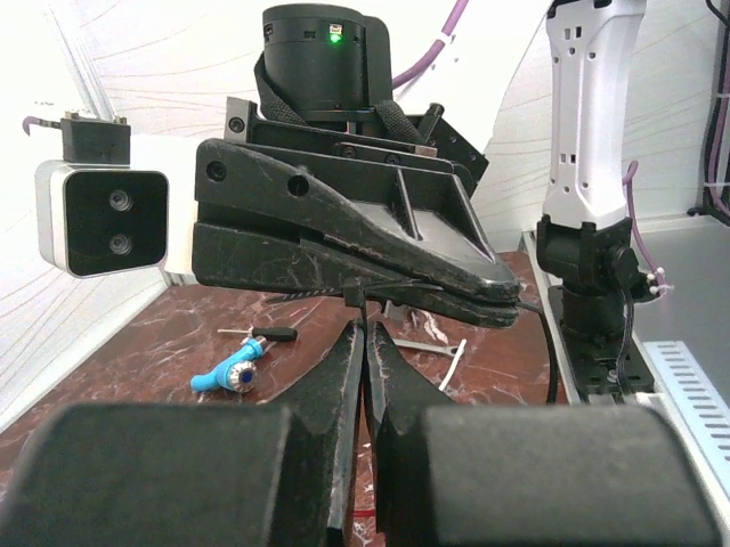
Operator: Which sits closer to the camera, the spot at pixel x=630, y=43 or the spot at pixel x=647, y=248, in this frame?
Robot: Closer: the spot at pixel x=630, y=43
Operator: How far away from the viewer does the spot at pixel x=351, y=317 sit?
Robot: I'd estimate 0.654 m.
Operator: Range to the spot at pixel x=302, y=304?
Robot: Close to 0.721 m.
